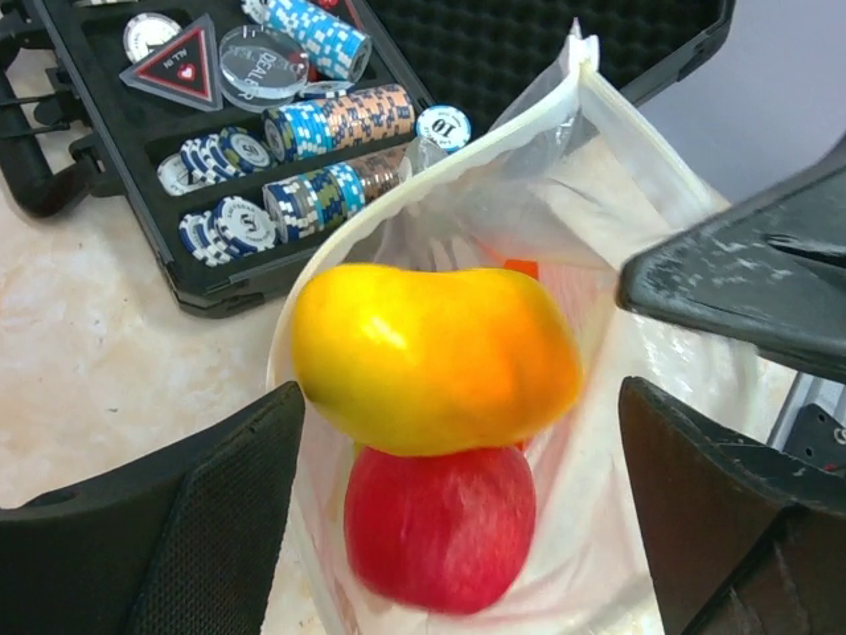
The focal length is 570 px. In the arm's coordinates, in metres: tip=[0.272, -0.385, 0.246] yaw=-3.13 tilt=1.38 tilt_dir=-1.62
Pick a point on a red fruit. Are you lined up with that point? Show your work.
Red fruit: at (438, 509)
Where the gripper would land if lowered vertically: (464, 393)
Offset right in the image ≈ 0.003 m
Offset up in the image ≈ -0.024 m
Image right, in the arm's axes = (cos(yaw), sin(yaw)) = (cos(-3.13), sin(-3.13)) = (-1.000, -0.012)
Image up, in the arm's axes = (-sin(yaw), cos(yaw)) = (0.012, -1.000)
Move = offset right × image right + offset up × image up = 0.003 × (-1.000, -0.012) + (-0.024) × (0.012, -1.000) = (-0.003, 0.024) m
Goal = tip + move = (0.272, -0.385) + (-0.003, 0.024) = (0.269, -0.361) m
Length of the move = √((-0.003)² + 0.024²) = 0.024 m
Lined up (within 0.02 m)? 0.024 ≥ 0.02, so no
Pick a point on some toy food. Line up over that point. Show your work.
Toy food: at (438, 356)
Where the gripper would land if lowered vertically: (464, 393)
Offset right in the image ≈ -0.009 m
Offset up in the image ≈ 0.007 m
Image right, in the arm's axes = (cos(yaw), sin(yaw)) = (cos(-3.13), sin(-3.13)) = (-1.000, -0.012)
Image up, in the arm's axes = (-sin(yaw), cos(yaw)) = (0.012, -1.000)
Move = offset right × image right + offset up × image up = -0.009 × (-1.000, -0.012) + 0.007 × (0.012, -1.000) = (0.009, -0.007) m
Goal = tip + move = (0.272, -0.385) + (0.009, -0.007) = (0.281, -0.392) m
Length of the move = √(0.009² + (-0.007)²) = 0.011 m
Lined up already (within 0.02 m)? 0.011 < 0.02, so yes
